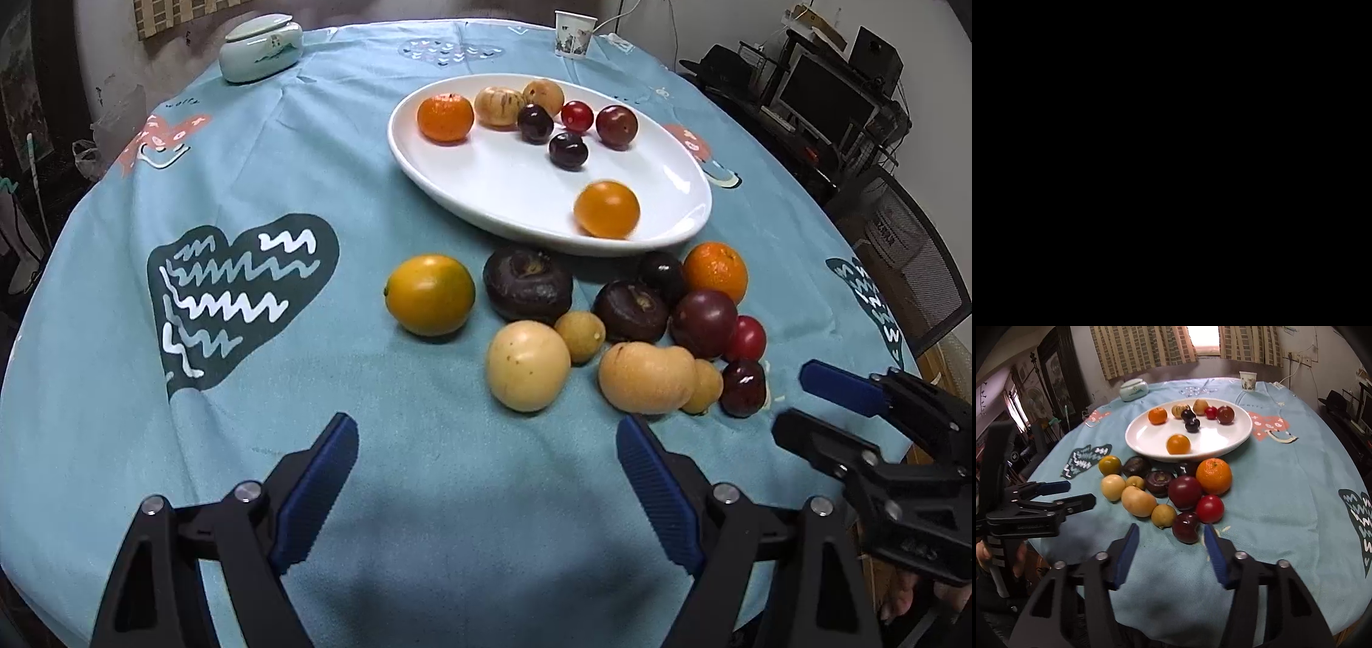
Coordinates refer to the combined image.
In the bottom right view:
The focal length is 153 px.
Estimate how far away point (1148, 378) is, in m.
1.112
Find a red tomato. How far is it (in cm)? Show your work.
Location: (1210, 508)
Edges: (1202, 496), (1218, 522)
Size in pixels = √((1218 - 1202)² + (522 - 496)²) = 31 px
Real size ≈ 3.3 cm
Distance from the camera = focal length × real size / size in pixels = 153 × 3.3 / 31 = 16.3 cm
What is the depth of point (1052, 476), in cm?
31.6
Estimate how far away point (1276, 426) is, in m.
0.271
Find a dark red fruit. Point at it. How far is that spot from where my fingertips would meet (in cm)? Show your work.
Where the fingertips would meet: at (1173, 530), depth ≈ 12.9 cm
Dark red fruit: at (1185, 528), depth ≈ 14.9 cm
Ahead = object depth - fingertip depth = 14.9 - 12.9 = 2.0 cm
Right of the fingertips ≈ 1.2 cm
Down from the fingertips ≈ 0.4 cm
Straight-line distance = √(ahead² + right² + down²) = √(2.0² + 1.2² + 0.4²) = 2.4 cm
